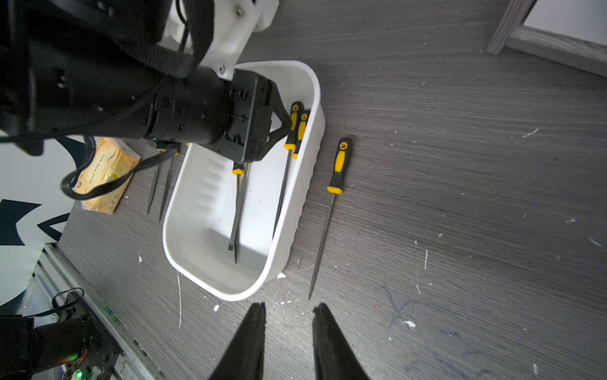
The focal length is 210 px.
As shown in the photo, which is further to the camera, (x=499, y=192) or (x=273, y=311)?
(x=273, y=311)

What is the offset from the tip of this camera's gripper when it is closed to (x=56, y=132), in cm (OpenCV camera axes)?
(-11.2, -7.7, 0.5)

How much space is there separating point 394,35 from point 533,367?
31.6 centimetres

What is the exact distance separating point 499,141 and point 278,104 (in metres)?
0.201

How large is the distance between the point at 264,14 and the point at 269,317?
28.3 centimetres

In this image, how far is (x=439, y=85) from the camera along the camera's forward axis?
22.3cm

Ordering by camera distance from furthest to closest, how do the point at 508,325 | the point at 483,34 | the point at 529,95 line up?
the point at 483,34 → the point at 529,95 → the point at 508,325

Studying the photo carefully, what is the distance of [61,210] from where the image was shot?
0.554 metres

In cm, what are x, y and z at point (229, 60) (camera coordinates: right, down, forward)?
(-4.8, -9.5, 16.5)

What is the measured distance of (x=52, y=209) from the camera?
540 millimetres

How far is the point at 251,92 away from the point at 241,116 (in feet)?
0.062

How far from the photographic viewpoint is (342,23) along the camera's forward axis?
29.3 cm

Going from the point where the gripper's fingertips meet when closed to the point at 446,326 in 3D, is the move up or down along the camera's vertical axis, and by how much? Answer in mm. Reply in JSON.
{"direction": "down", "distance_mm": 57}

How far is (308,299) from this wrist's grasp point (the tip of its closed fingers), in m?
0.155

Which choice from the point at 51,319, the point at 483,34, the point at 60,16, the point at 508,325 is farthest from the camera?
the point at 51,319

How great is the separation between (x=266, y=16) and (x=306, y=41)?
0.170 meters

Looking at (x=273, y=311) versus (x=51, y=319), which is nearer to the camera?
(x=273, y=311)

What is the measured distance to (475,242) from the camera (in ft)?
0.604

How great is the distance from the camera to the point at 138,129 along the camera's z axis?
126 millimetres

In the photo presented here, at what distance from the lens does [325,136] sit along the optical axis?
26.8 centimetres

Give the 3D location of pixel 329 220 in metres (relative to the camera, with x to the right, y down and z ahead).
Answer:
(0.042, 0.031, 0.243)

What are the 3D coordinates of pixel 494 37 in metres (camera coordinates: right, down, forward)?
(0.189, -0.134, 0.198)

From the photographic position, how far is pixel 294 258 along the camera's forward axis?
0.254 metres

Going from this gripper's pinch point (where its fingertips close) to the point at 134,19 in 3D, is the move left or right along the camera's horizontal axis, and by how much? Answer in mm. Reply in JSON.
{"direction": "left", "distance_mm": 66}

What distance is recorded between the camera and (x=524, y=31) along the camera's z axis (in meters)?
0.180

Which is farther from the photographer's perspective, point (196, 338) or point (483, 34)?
point (196, 338)

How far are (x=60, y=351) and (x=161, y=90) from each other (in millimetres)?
467
